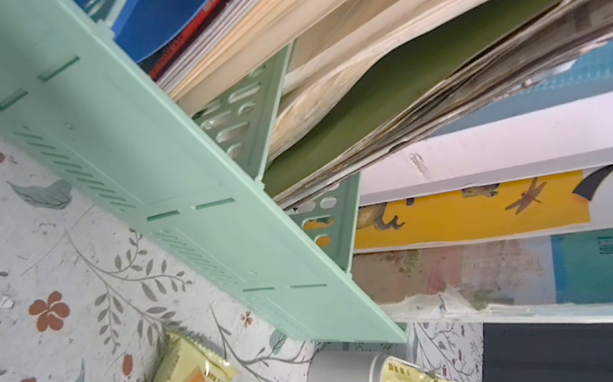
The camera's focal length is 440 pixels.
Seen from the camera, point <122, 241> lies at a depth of 8.8 inches.
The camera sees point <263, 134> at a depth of 7.7 inches.
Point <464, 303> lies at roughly 9.7 inches from the camera.
